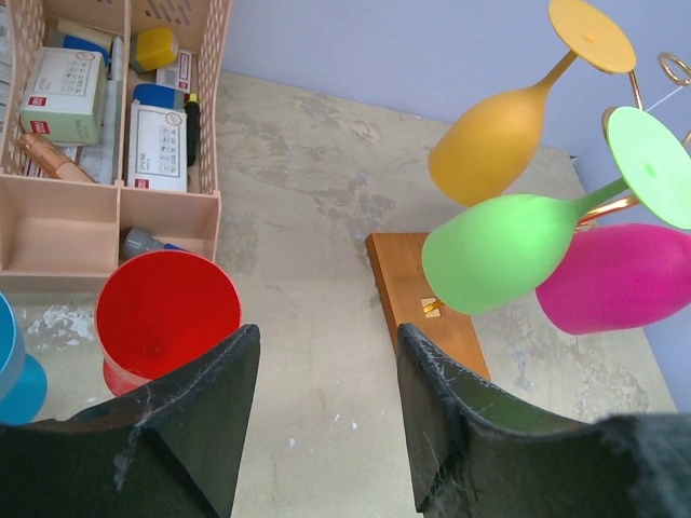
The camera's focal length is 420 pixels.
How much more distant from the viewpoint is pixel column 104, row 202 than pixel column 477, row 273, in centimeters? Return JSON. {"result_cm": 5.5}
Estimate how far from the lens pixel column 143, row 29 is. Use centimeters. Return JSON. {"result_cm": 48.3}
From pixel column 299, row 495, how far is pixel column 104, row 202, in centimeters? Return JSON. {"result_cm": 32.1}
